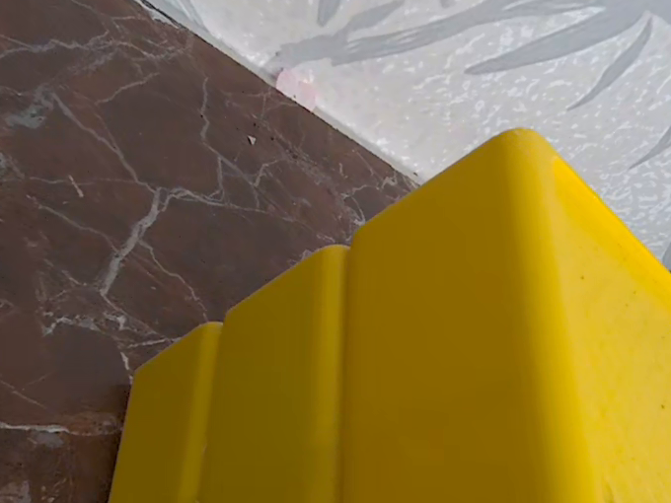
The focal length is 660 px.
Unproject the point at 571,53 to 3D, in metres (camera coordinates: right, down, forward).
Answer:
(0.197, -0.152, 0.583)

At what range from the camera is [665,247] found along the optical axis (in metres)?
0.836

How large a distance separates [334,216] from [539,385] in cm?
36.9

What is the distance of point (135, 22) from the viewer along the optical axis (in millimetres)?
440

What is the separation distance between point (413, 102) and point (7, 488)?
1.485ft

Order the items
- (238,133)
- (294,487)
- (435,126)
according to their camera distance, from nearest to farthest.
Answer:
(294,487) < (238,133) < (435,126)

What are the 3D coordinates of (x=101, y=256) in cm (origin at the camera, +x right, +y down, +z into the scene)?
(-12.4, 0.4, 34.7)

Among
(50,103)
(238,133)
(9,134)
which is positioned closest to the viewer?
(9,134)

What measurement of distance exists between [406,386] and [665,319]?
11.3 centimetres

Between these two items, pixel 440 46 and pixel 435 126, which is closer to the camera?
pixel 440 46

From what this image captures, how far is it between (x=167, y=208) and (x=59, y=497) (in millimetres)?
171

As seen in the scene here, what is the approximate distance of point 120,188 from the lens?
0.375 m

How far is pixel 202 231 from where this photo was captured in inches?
16.05

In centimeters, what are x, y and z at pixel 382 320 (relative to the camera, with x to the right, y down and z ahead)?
(1.4, 2.0, 19.9)

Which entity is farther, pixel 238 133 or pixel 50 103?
pixel 238 133

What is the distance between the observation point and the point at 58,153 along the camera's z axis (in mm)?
354

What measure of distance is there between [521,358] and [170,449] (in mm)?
156

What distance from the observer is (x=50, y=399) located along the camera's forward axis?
0.294 meters

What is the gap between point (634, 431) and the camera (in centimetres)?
17.9

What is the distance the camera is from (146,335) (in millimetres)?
346

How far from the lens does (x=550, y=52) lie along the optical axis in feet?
1.905

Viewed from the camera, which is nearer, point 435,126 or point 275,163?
point 275,163

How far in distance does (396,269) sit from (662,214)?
67.8 cm
